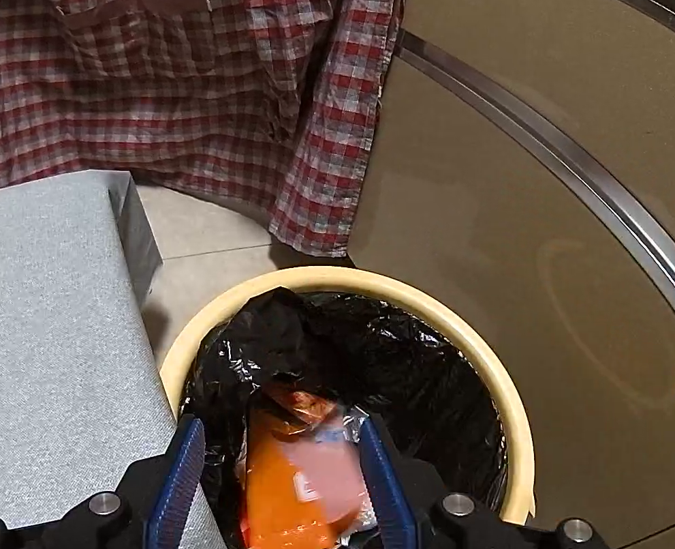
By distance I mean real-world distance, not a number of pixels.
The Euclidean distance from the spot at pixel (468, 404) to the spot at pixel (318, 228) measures 37.0 cm.
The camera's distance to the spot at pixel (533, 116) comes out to 33.7 cm.
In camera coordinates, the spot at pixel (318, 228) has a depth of 63.1 cm.
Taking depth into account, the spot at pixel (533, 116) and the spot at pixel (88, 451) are 42.2 cm apart.
